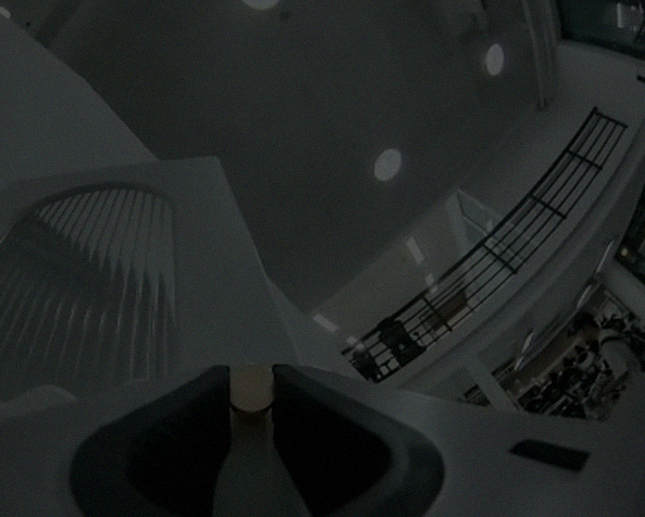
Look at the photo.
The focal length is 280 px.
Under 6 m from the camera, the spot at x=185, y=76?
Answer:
Yes.
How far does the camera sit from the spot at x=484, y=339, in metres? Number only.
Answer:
4.06
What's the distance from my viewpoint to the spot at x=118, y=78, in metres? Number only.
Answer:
2.95
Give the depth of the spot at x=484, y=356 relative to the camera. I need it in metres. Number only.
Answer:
4.38
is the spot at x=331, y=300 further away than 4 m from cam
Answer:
Yes.
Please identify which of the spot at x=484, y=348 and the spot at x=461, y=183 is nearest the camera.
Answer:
spot at x=484, y=348
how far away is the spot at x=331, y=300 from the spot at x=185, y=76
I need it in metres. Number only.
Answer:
5.93
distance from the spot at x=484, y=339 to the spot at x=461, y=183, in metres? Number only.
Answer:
3.79
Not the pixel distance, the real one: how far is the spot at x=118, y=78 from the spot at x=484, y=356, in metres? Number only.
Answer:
7.31
